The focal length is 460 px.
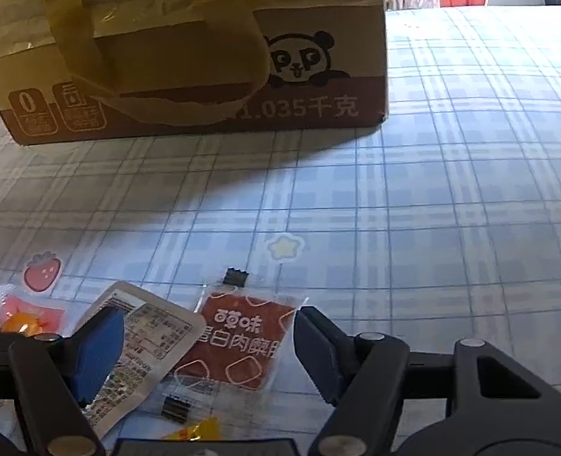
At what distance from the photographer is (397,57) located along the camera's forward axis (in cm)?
33.9

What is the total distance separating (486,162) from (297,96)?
11.8 cm

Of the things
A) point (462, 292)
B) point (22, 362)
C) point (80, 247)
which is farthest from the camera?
point (80, 247)

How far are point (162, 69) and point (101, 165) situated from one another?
0.081 metres

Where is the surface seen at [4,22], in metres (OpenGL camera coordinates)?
(-0.181, 0.138, -0.244)

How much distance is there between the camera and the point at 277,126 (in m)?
0.284

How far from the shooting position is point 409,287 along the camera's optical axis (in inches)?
7.65

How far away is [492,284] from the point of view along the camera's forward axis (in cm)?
18.7

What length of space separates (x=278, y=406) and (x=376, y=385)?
0.322 ft

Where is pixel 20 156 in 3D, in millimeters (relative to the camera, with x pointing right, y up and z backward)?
(-207, 56, -322)

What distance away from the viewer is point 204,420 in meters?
0.158

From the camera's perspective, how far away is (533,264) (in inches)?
7.46

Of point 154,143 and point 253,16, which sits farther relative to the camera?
point 154,143

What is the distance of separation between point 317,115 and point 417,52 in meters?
0.135

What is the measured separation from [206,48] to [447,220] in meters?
0.162

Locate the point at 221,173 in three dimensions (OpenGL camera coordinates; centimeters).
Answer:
(-3.5, 3.2, -26.8)

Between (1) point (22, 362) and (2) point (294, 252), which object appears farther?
(2) point (294, 252)

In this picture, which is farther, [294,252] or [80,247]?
[80,247]

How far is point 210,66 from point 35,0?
0.400 ft

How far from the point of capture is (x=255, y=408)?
0.165m

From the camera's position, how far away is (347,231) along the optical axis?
22.3 centimetres

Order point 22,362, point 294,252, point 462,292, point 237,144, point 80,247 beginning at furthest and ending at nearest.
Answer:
point 237,144 > point 80,247 > point 294,252 > point 462,292 > point 22,362

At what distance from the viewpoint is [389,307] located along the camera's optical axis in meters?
0.189
